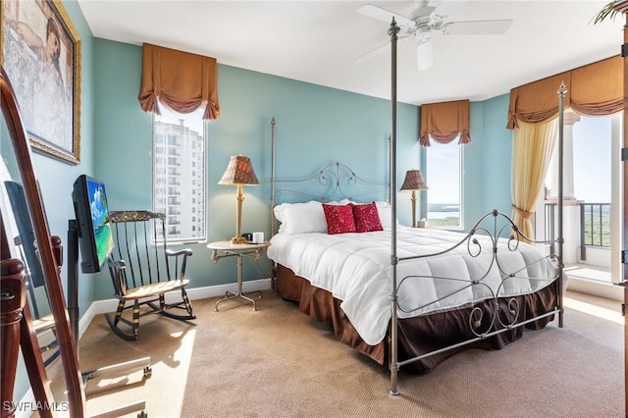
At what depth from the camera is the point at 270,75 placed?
3.88 meters

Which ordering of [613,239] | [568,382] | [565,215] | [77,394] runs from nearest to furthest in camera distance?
[77,394] < [568,382] < [613,239] < [565,215]

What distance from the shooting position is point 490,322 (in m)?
2.28

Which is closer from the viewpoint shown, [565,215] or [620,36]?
[620,36]

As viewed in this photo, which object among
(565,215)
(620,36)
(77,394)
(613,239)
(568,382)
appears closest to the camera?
(77,394)

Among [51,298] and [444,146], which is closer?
[51,298]

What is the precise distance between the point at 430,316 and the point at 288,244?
1642 millimetres

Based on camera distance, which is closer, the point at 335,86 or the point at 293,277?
the point at 293,277

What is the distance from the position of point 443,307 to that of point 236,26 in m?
2.95

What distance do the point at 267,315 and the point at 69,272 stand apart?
1.81 m

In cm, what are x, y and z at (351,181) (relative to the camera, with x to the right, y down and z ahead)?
(57, -42, 455)

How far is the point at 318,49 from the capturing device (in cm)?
325

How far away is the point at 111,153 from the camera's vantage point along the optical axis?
3.09 meters

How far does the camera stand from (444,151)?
518 centimetres

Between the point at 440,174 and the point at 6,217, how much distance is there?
5.29 m

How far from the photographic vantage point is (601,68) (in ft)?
11.3

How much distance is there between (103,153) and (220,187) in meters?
1.19

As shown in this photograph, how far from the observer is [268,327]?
2.72 m

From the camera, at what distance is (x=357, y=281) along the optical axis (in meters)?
2.07

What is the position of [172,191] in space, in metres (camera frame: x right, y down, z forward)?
(-1.62, -0.20, 3.46)

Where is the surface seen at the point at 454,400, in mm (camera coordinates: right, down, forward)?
(796, 1084, 1716)

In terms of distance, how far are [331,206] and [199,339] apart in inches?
77.0

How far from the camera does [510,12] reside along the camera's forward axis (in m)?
2.61
